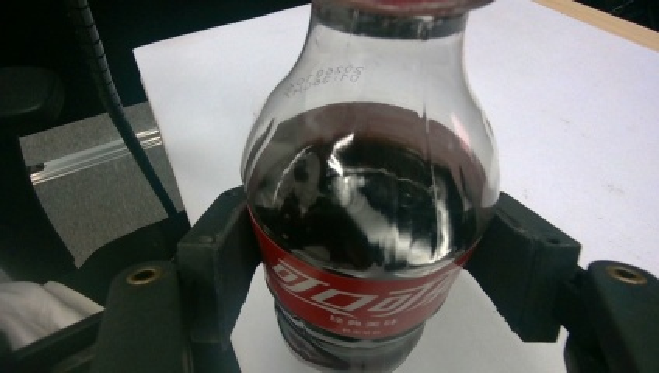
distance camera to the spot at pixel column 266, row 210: 0.076 metres
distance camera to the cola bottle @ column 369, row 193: 0.068 metres
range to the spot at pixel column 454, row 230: 0.072 metres
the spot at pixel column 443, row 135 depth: 0.069 metres
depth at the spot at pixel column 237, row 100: 0.325 metres
